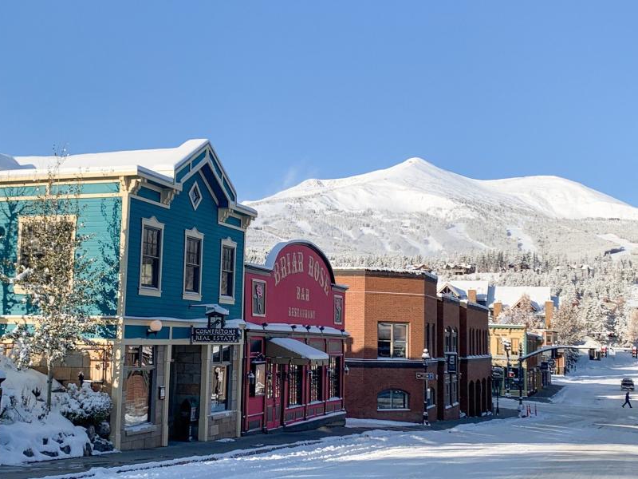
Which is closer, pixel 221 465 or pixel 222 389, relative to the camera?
pixel 221 465

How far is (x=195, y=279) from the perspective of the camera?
25466 millimetres

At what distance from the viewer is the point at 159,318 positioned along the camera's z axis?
23.1m

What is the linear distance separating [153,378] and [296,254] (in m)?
11.3

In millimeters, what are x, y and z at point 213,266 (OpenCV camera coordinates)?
(-3454, 874, 26460)

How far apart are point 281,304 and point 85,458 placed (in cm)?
1352

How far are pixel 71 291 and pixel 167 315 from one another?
11.0 feet

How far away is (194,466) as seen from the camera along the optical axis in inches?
717

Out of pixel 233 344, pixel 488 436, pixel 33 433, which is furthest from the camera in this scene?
pixel 488 436

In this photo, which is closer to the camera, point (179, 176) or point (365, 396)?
point (179, 176)

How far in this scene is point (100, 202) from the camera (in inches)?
865

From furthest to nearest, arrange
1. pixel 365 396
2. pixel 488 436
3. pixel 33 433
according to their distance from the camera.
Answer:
pixel 365 396 > pixel 488 436 > pixel 33 433

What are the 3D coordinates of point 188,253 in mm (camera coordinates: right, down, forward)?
(-4033, 432, 25025)

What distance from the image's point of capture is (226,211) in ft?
88.4

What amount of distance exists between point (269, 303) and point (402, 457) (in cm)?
946

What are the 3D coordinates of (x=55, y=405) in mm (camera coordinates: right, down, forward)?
(-6605, 4148, 20199)

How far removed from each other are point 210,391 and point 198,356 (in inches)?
45.6

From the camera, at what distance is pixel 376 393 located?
43173mm

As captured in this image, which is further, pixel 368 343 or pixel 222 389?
pixel 368 343

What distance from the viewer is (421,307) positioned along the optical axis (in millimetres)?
44325

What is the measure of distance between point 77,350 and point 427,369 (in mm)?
26737

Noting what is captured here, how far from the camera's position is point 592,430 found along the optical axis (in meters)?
46.0

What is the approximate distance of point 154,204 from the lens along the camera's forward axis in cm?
2292
